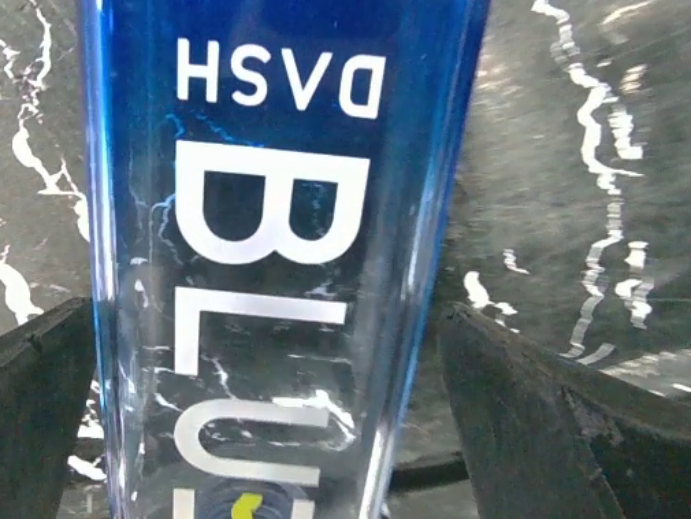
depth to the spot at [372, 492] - 129 millimetres
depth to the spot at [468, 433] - 133 millimetres
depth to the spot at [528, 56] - 144 millimetres
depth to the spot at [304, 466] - 123 millimetres
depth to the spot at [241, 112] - 92 millimetres
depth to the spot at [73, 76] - 138 millimetres
